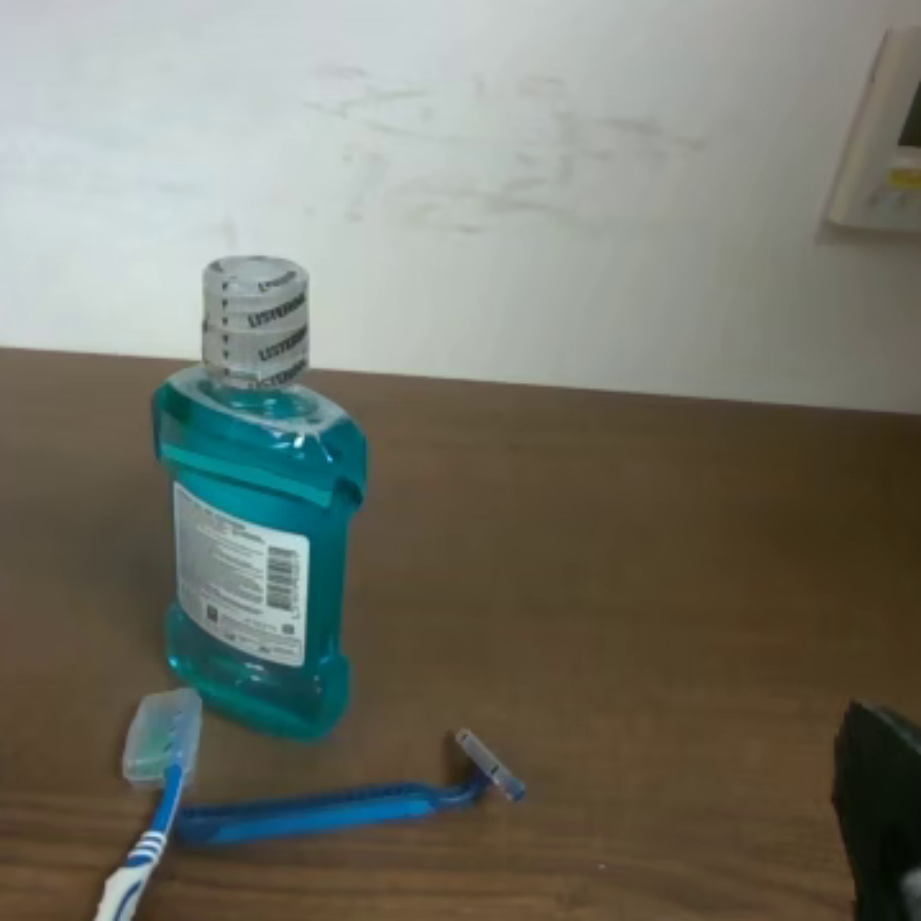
To center the gripper on the mouthwash located at (262, 446), go left or right? left
The toothbrush located at (165, 732) is on the left or the right of the end effector? left
Current distance from fingertips to the blue razor located at (239, 822)? Measure in metres. A rough figure will do. 0.20
How far forward along the gripper's pointing direction does the mouthwash located at (262, 446) sit relative to the gripper's fingertips? Measure in metres. A rough figure will do. 0.16
